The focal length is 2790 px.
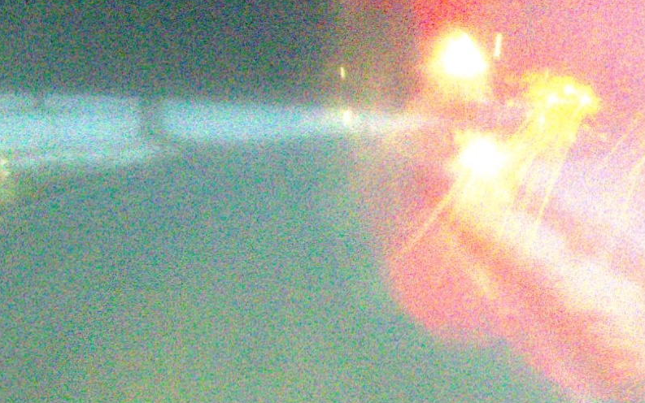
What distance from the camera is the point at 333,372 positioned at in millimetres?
14430

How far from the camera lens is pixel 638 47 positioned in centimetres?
5649

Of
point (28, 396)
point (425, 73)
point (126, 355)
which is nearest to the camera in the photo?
point (28, 396)

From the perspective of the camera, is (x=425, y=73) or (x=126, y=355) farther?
(x=425, y=73)

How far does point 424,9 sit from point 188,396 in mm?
43719

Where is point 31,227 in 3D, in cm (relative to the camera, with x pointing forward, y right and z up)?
(3785, -395, -34)

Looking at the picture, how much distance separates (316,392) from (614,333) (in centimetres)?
396

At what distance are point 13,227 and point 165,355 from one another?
2295 cm

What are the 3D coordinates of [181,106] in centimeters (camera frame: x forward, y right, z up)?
(7691, -388, 261)

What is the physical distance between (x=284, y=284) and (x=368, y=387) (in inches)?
244

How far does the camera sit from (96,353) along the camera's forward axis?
15.5 meters

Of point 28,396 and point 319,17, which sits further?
point 319,17

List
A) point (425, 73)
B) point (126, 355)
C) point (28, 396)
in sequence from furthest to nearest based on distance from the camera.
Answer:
point (425, 73), point (126, 355), point (28, 396)

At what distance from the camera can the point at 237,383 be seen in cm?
1385

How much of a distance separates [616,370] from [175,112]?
62119 millimetres

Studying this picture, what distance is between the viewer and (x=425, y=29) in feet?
186

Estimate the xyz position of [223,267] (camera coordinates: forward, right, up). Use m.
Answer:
(22.52, -0.80, -0.53)

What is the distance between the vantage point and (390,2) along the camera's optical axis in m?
56.5

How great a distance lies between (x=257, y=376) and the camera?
14024mm

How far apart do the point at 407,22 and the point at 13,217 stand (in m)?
20.0

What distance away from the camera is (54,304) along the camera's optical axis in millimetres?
18517

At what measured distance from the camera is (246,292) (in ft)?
62.9
